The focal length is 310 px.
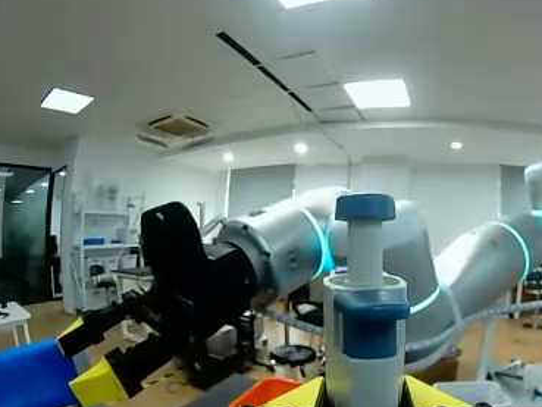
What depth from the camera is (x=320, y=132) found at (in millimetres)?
4115

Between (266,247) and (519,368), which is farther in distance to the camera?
(519,368)

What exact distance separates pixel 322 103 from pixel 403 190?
7.604ft

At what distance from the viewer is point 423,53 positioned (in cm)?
208.9

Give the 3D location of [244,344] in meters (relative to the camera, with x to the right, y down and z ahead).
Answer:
(-0.296, 1.271, 2.682)

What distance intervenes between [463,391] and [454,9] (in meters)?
2.381

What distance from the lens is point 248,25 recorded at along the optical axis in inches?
81.11

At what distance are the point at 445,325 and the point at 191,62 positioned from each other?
2892 millimetres

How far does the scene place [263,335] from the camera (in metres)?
3.188

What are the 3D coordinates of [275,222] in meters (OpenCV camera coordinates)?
(0.004, 0.019, 0.310)

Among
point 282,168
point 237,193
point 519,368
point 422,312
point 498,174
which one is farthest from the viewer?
point 237,193

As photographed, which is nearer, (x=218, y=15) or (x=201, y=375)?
(x=218, y=15)

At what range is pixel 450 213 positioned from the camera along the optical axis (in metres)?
4.513

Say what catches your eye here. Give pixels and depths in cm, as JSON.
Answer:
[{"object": "pipette", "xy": [365, 366], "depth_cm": 8.0}]

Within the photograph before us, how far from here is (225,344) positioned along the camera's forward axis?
8.185 feet

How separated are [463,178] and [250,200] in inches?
162.91

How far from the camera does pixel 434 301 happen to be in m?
0.253

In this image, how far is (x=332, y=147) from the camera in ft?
15.757
